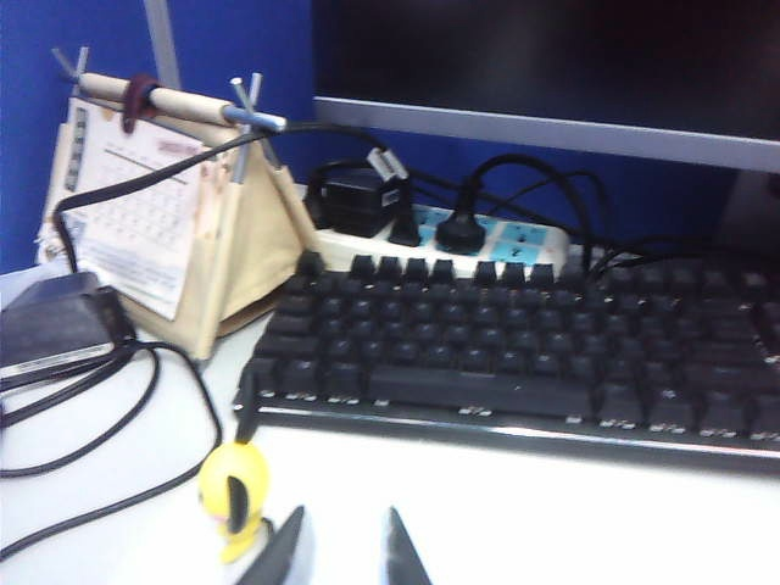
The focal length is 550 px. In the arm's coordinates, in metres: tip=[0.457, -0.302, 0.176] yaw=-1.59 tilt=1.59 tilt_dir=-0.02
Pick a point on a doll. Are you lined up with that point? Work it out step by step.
Doll: at (238, 484)
Where the gripper would land if lowered straight down: below the picture
Offset right in the picture ≈ -0.050 m
Offset up in the picture ≈ 0.087 m
Picture right, in the arm's axes = (cos(yaw), sin(yaw)) = (cos(-1.59), sin(-1.59)) = (-0.019, -1.000)
Picture up, in the arm's axes = (-sin(yaw), cos(yaw)) = (1.000, -0.019)
Move = offset right · picture right + offset up · picture up = -0.050 · (-0.019, -1.000) + 0.087 · (1.000, -0.019) = (0.088, 0.048) m
Target = tip + move = (0.457, -0.302) + (0.088, 0.048) = (0.545, -0.254) m
Distance to move = √(0.088² + 0.048²) = 0.100 m
Lined up (within 0.02 m)? 0.100 ≥ 0.02, so no
